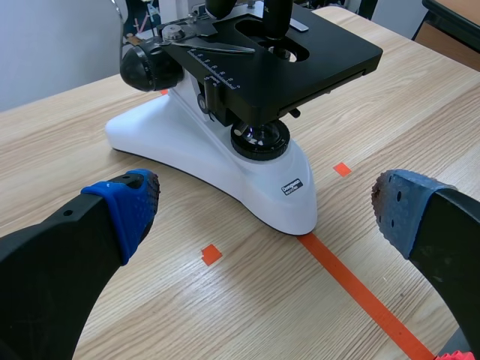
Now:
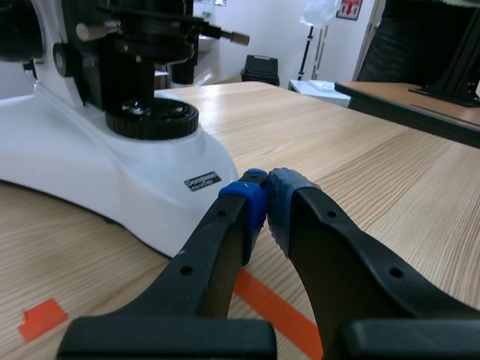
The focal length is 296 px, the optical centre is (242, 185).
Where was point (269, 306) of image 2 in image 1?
[324, 257]
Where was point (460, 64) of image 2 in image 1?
out of view
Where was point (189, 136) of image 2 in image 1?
[283, 154]
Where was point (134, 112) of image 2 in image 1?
[250, 141]
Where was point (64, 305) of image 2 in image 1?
[218, 248]
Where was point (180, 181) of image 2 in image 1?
[279, 188]
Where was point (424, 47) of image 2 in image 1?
out of view
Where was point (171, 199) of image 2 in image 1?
[274, 200]
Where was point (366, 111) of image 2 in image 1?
[451, 36]
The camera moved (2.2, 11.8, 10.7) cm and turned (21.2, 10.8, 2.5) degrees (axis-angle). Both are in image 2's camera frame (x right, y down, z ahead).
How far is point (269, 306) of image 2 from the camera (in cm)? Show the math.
Match in image 1: (324, 257)
Lens distortion: small
With the camera's turn undone = (324, 257) rotated by (-21.2, -10.8, -2.5) degrees = (281, 382)
Disparity in y = 382 - 306 = 76 px
Pixels from centre = 382 - 185 = 197 px
Depth = (focal length * move down - pixels from centre * move ahead) / disparity = (296 * 11.8 - 197 * 10.7) / 76 = (3492.8 - 2107.9) / 76 = 1384.9 / 76 = 18.2 cm
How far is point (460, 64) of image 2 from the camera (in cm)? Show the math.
Match in image 1: out of view, so can't triangulate
Depth by eye ~ 87.6 cm
